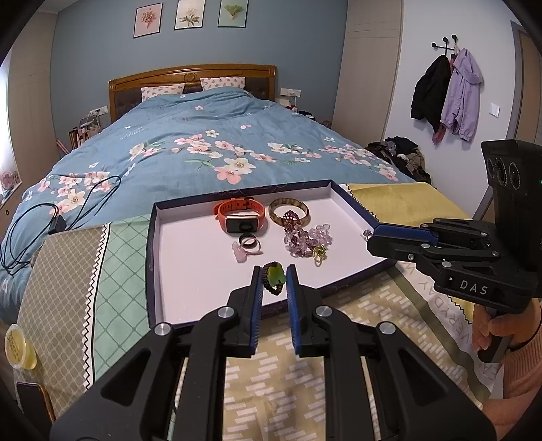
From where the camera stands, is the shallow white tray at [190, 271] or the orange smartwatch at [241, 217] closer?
shallow white tray
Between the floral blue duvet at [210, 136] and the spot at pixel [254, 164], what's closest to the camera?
spot at pixel [254, 164]
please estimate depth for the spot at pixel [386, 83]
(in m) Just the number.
1.532
